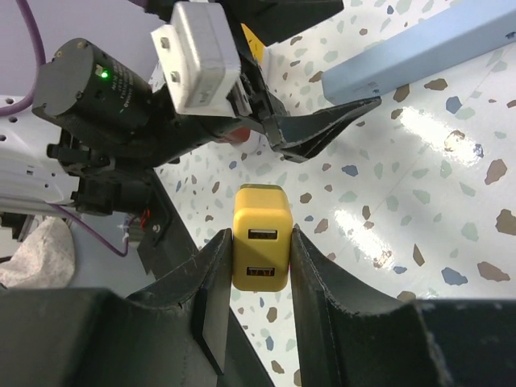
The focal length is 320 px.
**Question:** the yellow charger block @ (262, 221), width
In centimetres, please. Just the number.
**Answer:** 2.4

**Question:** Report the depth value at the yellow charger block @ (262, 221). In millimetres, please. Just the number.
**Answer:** 132

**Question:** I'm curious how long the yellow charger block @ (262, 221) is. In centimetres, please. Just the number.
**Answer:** 5.1

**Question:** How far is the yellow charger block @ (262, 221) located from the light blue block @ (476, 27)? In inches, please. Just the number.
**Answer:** 9.1

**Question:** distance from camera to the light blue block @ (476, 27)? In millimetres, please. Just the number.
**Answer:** 232

